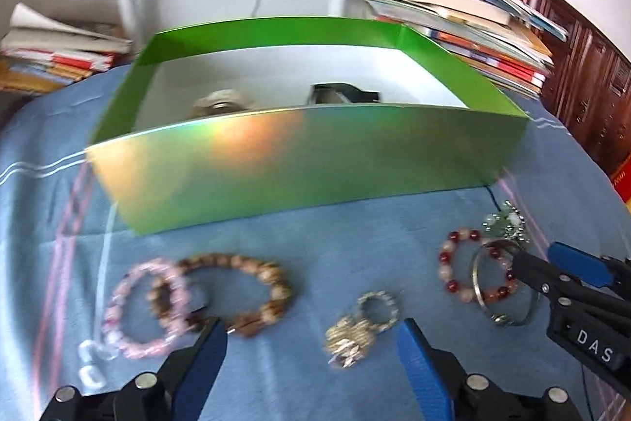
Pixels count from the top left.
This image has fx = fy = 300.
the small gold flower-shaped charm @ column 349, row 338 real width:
24 mm
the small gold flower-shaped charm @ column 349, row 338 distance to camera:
131 mm
